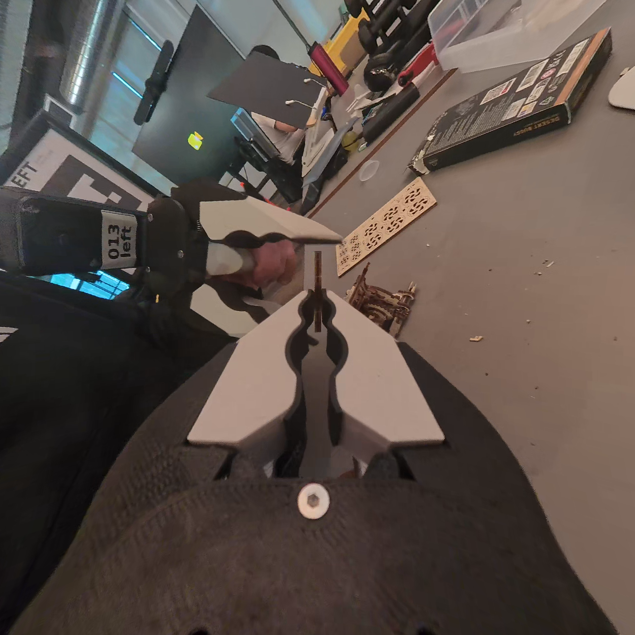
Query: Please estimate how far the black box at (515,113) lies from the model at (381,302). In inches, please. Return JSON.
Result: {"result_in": 9.3}
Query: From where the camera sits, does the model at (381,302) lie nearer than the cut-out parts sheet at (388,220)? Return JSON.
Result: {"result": true}
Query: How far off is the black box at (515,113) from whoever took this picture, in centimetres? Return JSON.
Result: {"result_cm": 27.2}
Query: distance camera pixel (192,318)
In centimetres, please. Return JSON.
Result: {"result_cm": 19.9}
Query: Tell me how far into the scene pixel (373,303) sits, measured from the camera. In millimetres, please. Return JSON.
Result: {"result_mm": 274}
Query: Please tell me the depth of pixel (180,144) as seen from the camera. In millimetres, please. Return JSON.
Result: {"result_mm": 3199}
